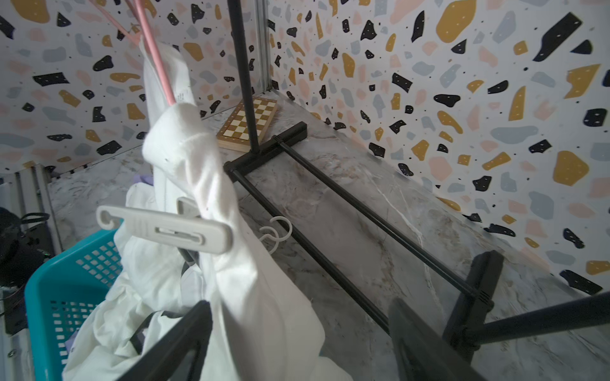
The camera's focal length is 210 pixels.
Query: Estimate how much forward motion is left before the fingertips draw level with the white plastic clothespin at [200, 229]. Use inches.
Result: ~0.6 inches
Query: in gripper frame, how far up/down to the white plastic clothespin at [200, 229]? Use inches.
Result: up: 1.2 inches
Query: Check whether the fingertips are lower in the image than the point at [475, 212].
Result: yes
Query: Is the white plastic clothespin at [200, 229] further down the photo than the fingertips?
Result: no
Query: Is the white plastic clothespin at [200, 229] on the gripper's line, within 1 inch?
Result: no
